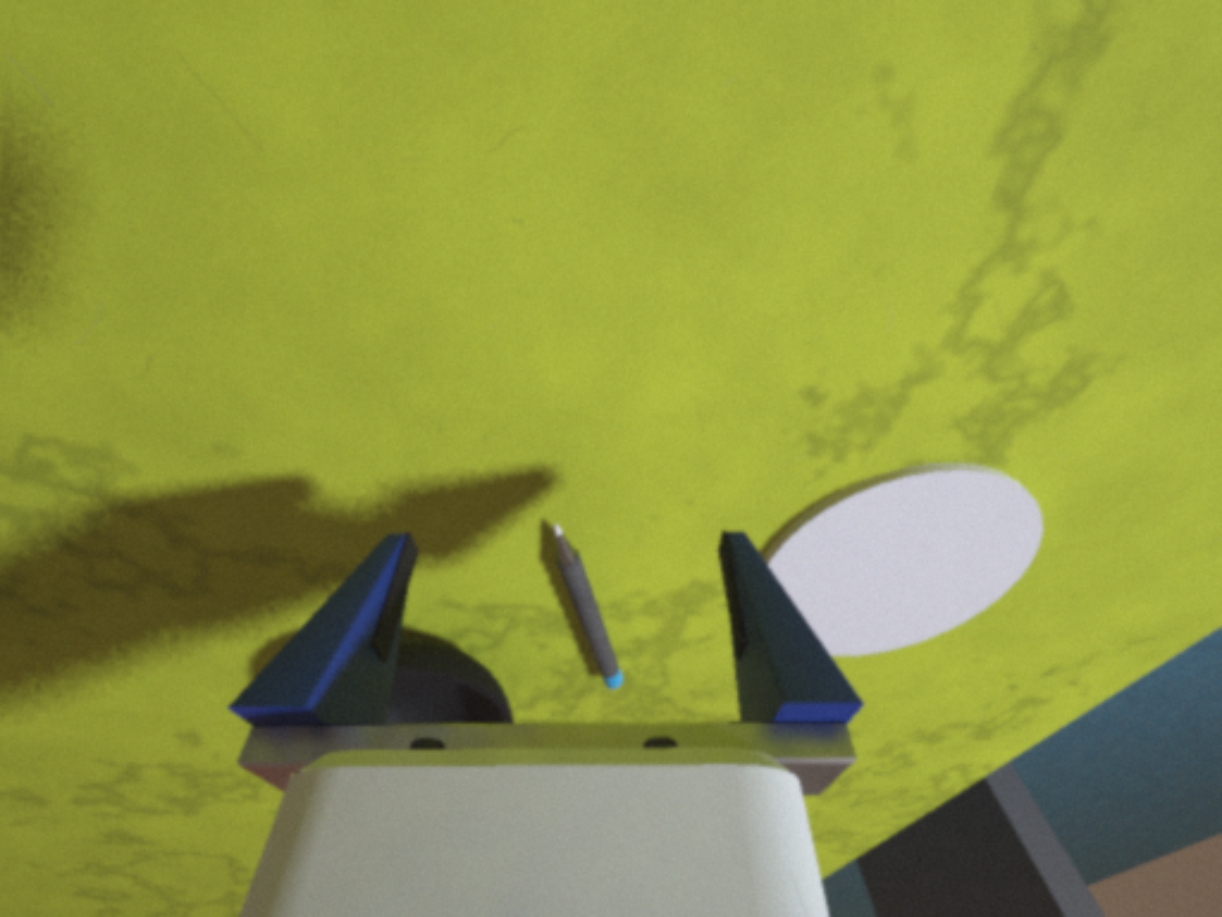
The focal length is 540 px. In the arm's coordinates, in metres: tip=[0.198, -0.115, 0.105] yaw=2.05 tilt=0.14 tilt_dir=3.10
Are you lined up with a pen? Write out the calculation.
Pen: pixel (585, 610)
Spot straight below the gripper: (565, 439)
Error right in the picture ~ 0.003 m
Error up in the picture ~ -0.069 m
Picture right, in the arm's axes = (cos(yaw), sin(yaw)) = (cos(2.05), sin(2.05)) = (-0.461, 0.887)
Picture up, in the arm's axes = (-sin(yaw), cos(yaw)) = (-0.887, -0.461)
Move = error right * picture right + error up * picture up = 0.003 * (-0.461, 0.887) + (-0.069) * (-0.887, -0.461) = (0.060, 0.034) m
Goal = tip + move = (0.198, -0.115) + (0.060, 0.034) = (0.258, -0.081) m
Distance to move = sqrt(0.060**2 + 0.034**2) = 0.069 m
Lined up (within 0.02 m)? 0.069 >= 0.02, so no
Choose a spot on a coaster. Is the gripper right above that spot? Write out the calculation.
Coaster: pixel (905, 555)
Spot straight below the gripper: (565, 439)
Error right in the picture ~ 0.118 m
Error up in the picture ~ -0.056 m
Picture right, in the arm's axes = (cos(yaw), sin(yaw)) = (cos(2.05), sin(2.05)) = (-0.461, 0.887)
Picture up, in the arm's axes = (-sin(yaw), cos(yaw)) = (-0.887, -0.461)
Move = error right * picture right + error up * picture up = 0.118 * (-0.461, 0.887) + (-0.056) * (-0.887, -0.461) = (-0.005, 0.130) m
Goal = tip + move = (0.198, -0.115) + (-0.005, 0.130) = (0.193, 0.015) m
Distance to move = sqrt((-0.005)**2 + 0.130**2) = 0.130 m
Lined up (within 0.02 m)? 0.130 >= 0.02, so no
